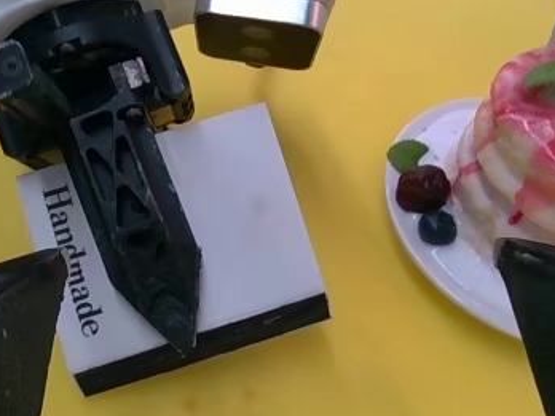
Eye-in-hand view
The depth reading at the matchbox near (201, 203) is 18.8 cm.
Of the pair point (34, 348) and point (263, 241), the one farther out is point (263, 241).
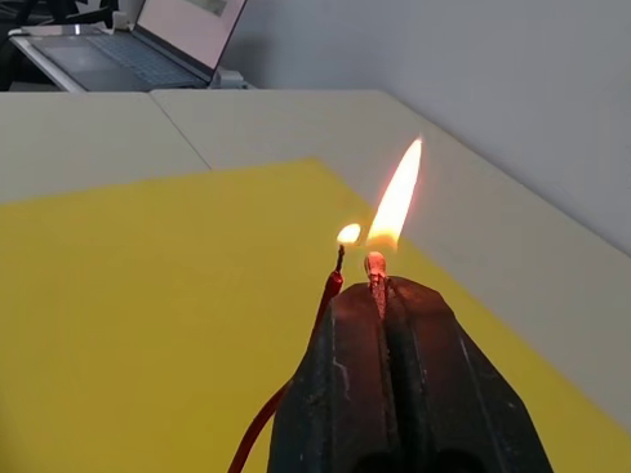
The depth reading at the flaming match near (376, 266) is 10.7 cm.
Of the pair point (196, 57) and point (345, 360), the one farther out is point (196, 57).
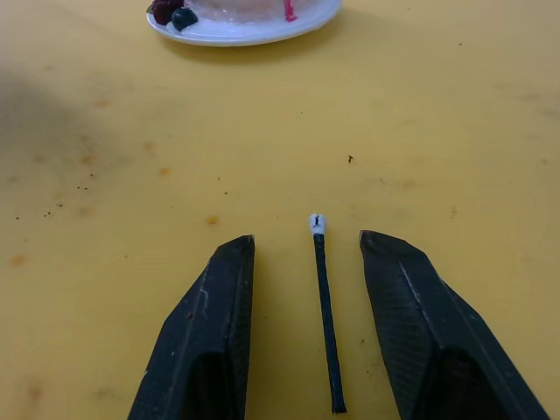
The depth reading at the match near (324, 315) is 9.4 cm.
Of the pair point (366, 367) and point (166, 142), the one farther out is point (166, 142).
